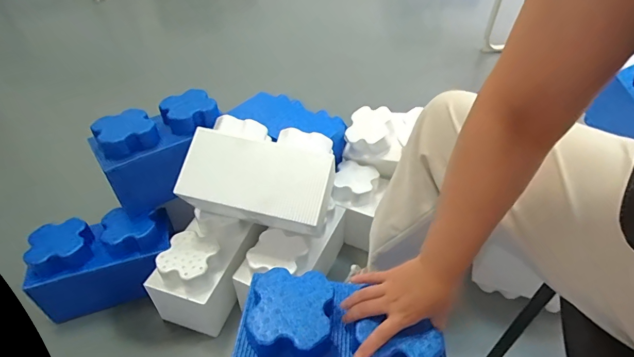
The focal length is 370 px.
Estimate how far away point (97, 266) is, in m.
0.814
